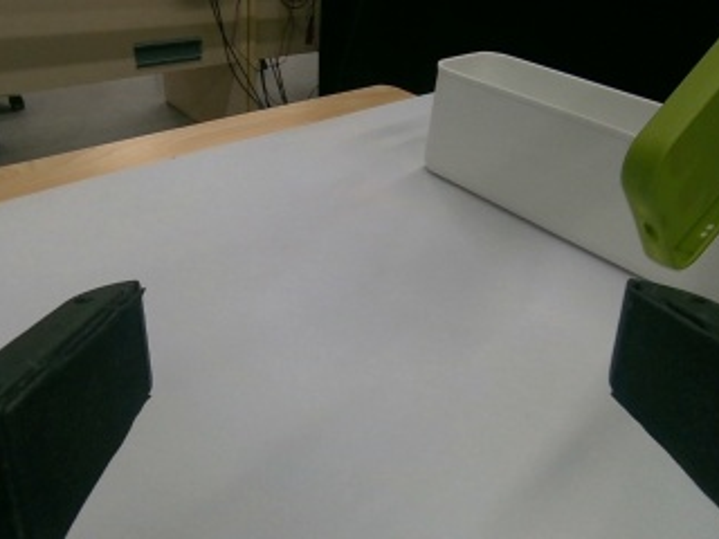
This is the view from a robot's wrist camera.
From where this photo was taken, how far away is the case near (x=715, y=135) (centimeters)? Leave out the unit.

18.5

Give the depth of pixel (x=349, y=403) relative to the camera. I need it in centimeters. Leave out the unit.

24.1

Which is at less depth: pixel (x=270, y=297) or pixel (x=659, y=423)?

pixel (x=659, y=423)

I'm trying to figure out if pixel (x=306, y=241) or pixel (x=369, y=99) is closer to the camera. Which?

pixel (x=306, y=241)

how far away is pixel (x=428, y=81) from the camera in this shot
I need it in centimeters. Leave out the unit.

121.4

